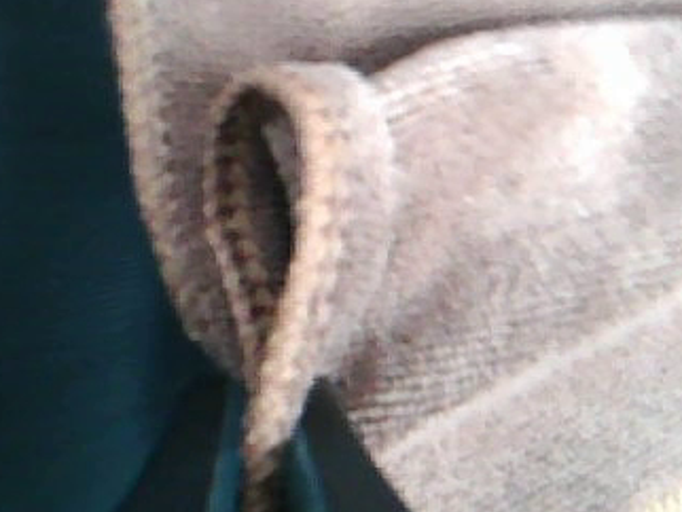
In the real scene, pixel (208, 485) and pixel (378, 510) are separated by 1.5 cm, point to point.
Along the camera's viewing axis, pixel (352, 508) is 8.9 cm out.
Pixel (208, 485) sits 9.2 cm from the camera.
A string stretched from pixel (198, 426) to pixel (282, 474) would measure 1.0 cm.
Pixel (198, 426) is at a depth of 10.2 cm.
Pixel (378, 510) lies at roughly 8.9 cm from the camera.
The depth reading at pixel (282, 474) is 9.8 cm.
